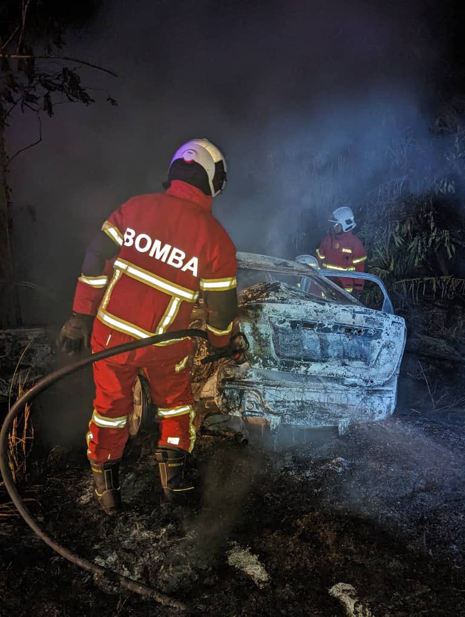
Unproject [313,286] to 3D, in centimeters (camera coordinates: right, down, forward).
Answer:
(87, -24, 414)

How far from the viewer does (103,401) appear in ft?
7.29

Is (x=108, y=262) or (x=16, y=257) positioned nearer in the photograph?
(x=108, y=262)

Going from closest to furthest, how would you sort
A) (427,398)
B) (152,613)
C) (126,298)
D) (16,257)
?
1. (152,613)
2. (126,298)
3. (427,398)
4. (16,257)

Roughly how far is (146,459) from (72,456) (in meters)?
0.53

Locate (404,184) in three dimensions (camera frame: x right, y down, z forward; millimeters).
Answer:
(3004, -2167, 6754)

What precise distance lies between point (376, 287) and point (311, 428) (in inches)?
186

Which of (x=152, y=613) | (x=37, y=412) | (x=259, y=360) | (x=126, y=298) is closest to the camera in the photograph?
(x=152, y=613)

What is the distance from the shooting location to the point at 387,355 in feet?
9.76

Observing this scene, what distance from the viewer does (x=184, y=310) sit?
2.27 metres

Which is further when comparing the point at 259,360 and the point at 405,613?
the point at 259,360

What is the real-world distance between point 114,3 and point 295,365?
7527 millimetres

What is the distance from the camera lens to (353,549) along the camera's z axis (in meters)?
2.08

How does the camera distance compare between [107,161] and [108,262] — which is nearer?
[108,262]

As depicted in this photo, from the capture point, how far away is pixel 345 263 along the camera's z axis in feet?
20.0

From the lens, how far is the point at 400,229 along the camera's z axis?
22.6ft

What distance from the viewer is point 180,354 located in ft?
7.66

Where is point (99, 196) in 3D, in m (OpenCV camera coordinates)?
(-2.88, -2.43, 8.35)

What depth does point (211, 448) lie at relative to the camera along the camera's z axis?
304 centimetres

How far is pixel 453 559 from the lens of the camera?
203 cm

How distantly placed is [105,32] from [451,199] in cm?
674

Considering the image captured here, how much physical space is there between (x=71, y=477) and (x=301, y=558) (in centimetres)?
155

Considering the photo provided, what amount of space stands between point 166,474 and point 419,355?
14.3 ft
